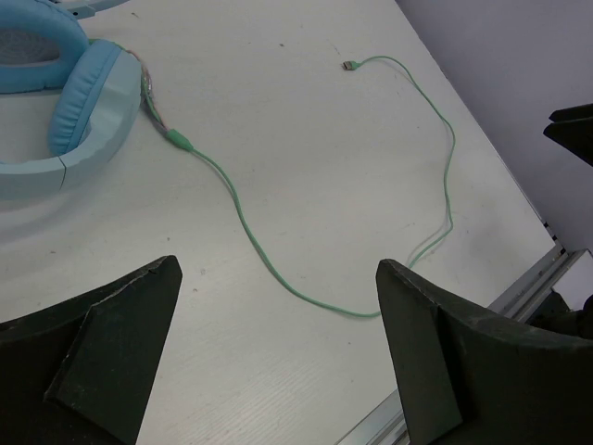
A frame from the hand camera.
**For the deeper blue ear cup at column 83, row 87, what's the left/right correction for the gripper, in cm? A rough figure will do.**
15 cm to the left

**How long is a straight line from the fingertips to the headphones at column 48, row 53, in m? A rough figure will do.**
0.32 m

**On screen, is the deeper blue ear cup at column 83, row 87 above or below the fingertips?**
above

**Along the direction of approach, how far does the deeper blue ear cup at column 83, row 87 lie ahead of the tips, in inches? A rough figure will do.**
7 in

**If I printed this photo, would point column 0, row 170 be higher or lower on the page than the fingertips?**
higher

